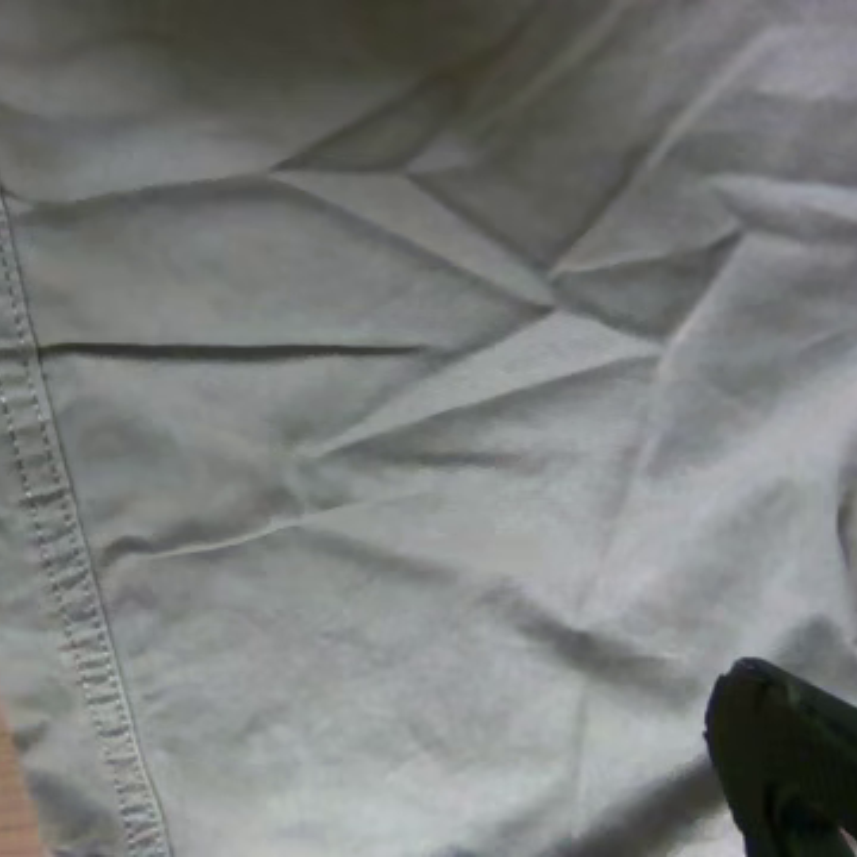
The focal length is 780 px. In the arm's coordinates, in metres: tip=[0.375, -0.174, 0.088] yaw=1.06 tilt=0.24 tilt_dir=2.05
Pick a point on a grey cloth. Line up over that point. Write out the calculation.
Grey cloth: at (493, 343)
Going straight down, the gripper lands at: (294, 470)
Error right in the image ~ 0.046 m
Error up in the image ~ 0.030 m
Image right, in the arm's axes = (cos(yaw), sin(yaw)) = (cos(1.06), sin(1.06)) = (0.489, 0.872)
Image up, in the arm's axes = (-sin(yaw), cos(yaw)) = (-0.872, 0.489)
Move = error right * image right + error up * image up = 0.046 * (0.489, 0.872) + 0.030 * (-0.872, 0.489) = (-0.004, 0.055) m
Target = tip + move = (0.375, -0.174) + (-0.004, 0.055) = (0.371, -0.119) m
Length of the move = sqrt((-0.004)**2 + 0.055**2) = 0.055 m
Lined up already (within 0.02 m)? 0.055 >= 0.02, so no
